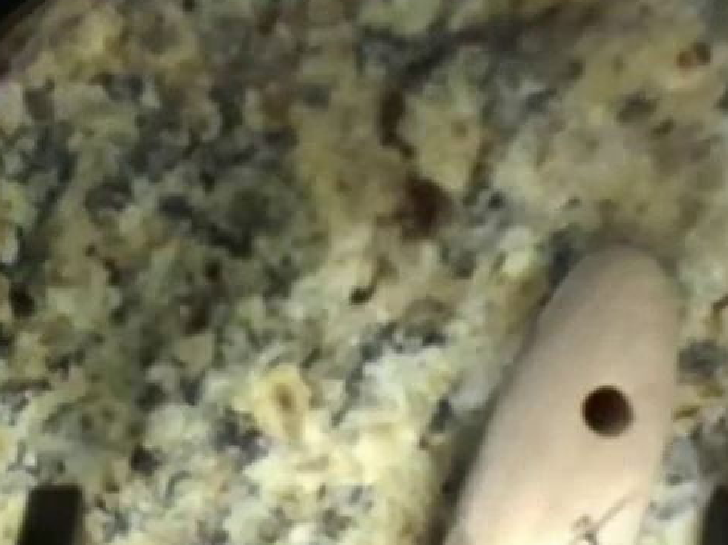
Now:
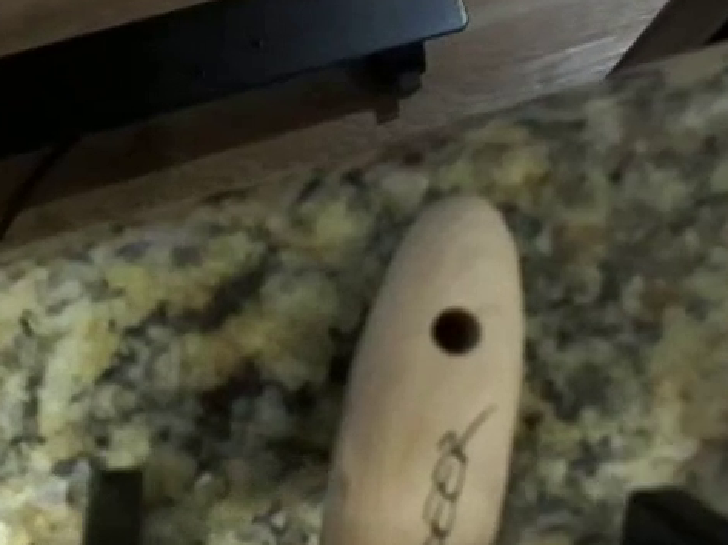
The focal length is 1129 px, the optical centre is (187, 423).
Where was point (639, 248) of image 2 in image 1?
[242, 60]
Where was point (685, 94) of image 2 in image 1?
out of view
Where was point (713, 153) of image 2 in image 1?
out of view
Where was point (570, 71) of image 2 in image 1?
out of view
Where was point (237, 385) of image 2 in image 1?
out of view
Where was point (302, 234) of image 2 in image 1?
out of view
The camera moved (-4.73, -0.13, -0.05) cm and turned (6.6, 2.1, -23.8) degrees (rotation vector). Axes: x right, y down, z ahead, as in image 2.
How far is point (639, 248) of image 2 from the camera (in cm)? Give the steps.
Match in image 1: (242, 60)
Lens distortion: small
Without the rotation = (242, 60) rotated by (-6.6, -2.1, 23.8) degrees = (312, 239)
Parallax in x = 312 − 639 = -327 px
Pixels from centre = 312 − 187 = 125 px
Depth = (focal length × move right − pixels from centre × move ahead) ÷ parallax = (1129 × (-4.73) − 125 × (-0.05)) ÷ (-327) = (-5340.17 − (-6.25)) ÷ (-327) = -5333.92 ÷ (-327) = 16.3 cm
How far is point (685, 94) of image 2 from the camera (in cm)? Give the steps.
Match in image 1: out of view, so can't triangulate
Estimated depth ≈ 16.3 cm
